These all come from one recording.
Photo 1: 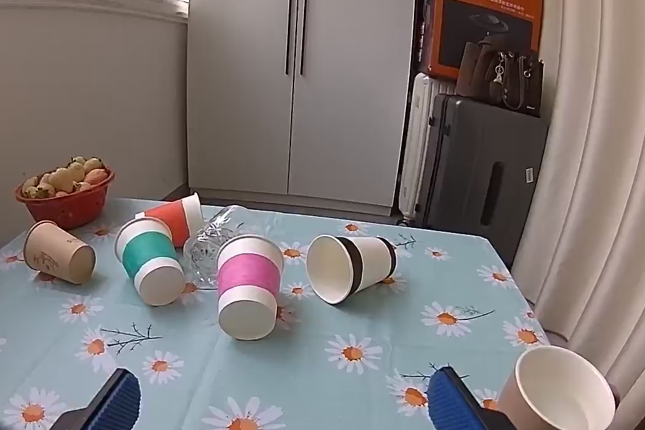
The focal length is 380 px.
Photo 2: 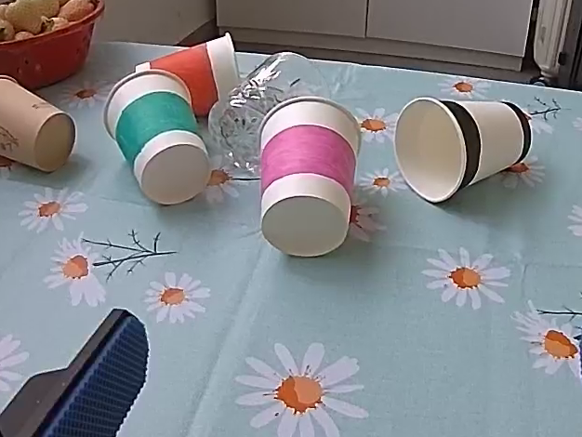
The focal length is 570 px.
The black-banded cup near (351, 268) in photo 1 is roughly 6.3 centimeters across.
